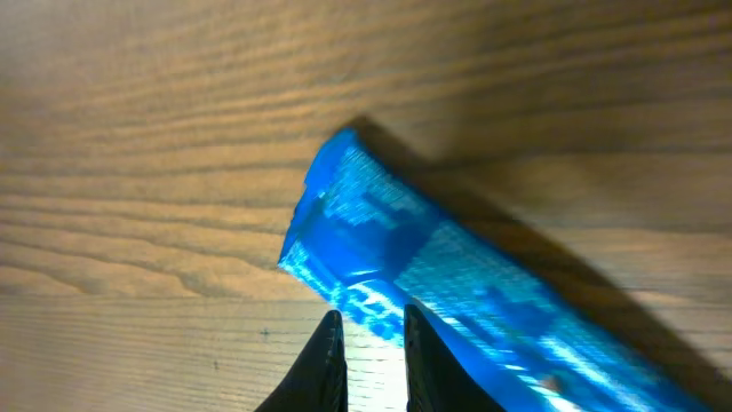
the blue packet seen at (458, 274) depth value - 0.12 m
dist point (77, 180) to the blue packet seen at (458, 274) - 0.22 m
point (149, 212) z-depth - 0.19 m
